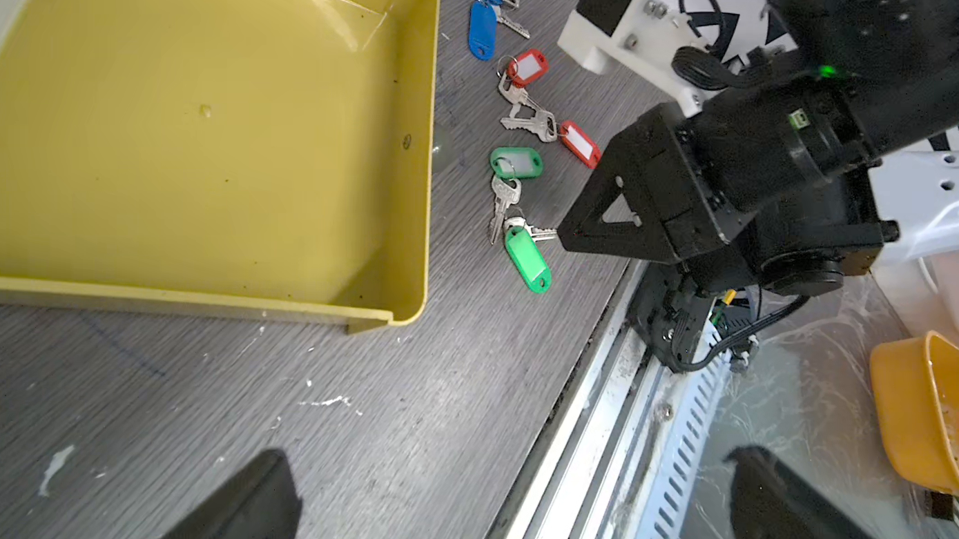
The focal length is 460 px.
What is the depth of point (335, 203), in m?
0.261
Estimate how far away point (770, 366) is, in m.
0.461
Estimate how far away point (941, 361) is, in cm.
58.3
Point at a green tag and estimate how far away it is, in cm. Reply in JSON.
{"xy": [522, 248], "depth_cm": 32.6}
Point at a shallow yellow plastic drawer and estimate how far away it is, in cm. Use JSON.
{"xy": [186, 159], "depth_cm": 22.4}
